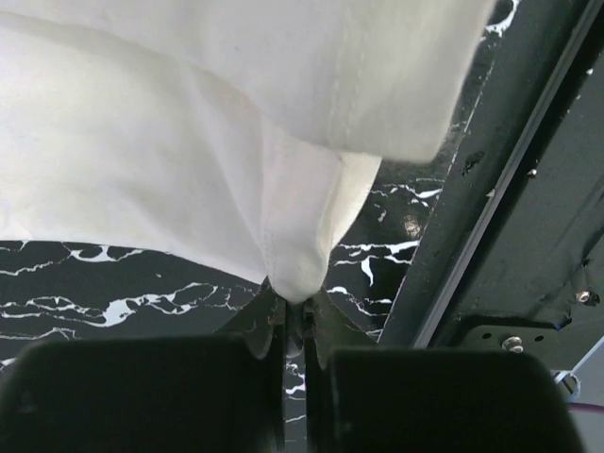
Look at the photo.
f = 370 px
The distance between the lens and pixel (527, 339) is 267 mm.
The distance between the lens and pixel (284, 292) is 114 mm.
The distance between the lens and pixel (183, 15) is 132 mm.
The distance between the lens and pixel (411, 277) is 250 mm.
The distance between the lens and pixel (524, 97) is 184 mm.
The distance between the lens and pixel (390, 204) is 196 mm.
